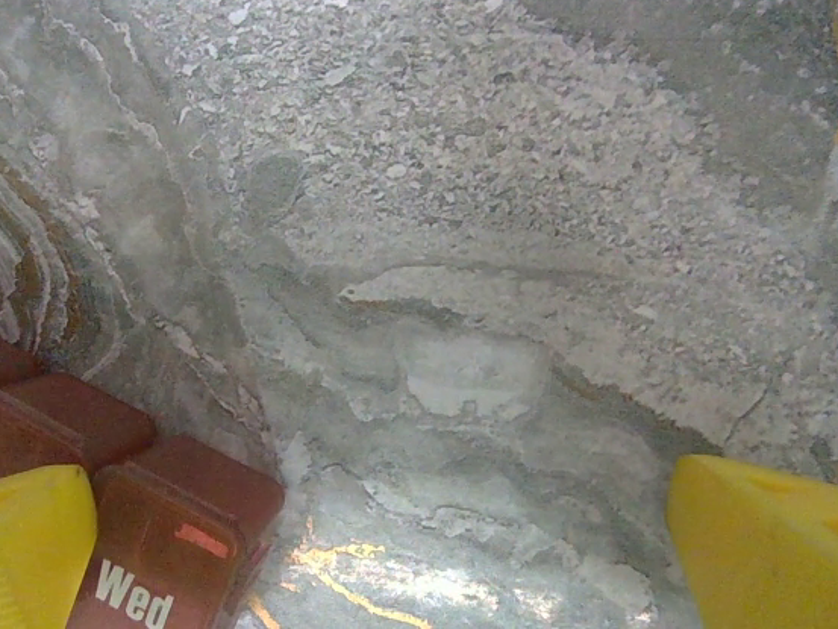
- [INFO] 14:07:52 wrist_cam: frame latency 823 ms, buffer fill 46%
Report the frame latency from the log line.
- 823 ms
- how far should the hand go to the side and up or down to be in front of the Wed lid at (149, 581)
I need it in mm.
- left by 37 mm / down by 13 mm
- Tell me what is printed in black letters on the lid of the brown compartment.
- The letters are white rather than black, and they read "Wed".
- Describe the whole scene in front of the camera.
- A grey, stone-patterned surface with pale speckles and veins fills most of the view, with a bright reflection near the bottom. At the lower left is a reddish-brown plastic organizer with compartments, partly out of frame. Yellow gripper fingers show at the lower left and lower right edges.
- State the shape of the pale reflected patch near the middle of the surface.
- It is roughly a trapezoid, wider at the top than at the bottom.
